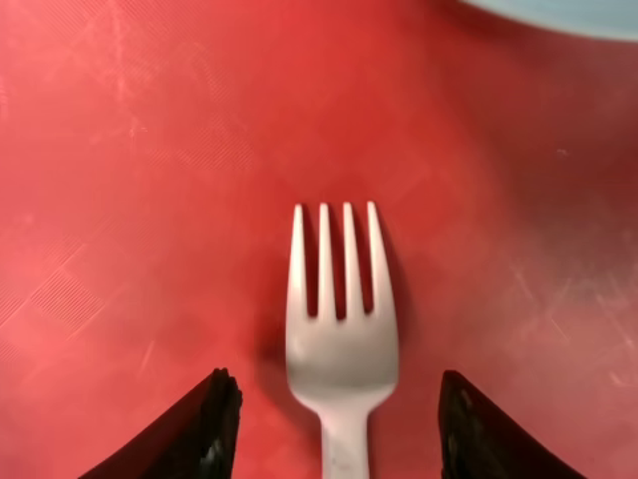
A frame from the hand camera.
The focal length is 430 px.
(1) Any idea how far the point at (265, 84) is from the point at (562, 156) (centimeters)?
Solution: 6.6 centimeters
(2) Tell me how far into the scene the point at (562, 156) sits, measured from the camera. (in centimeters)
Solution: 9.2 centimeters
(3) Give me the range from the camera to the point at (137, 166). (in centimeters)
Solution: 9.1 centimeters
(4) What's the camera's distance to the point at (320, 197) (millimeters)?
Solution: 94 millimeters
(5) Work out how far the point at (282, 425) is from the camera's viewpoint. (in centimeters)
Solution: 12.1 centimeters
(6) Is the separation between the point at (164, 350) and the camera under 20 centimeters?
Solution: Yes
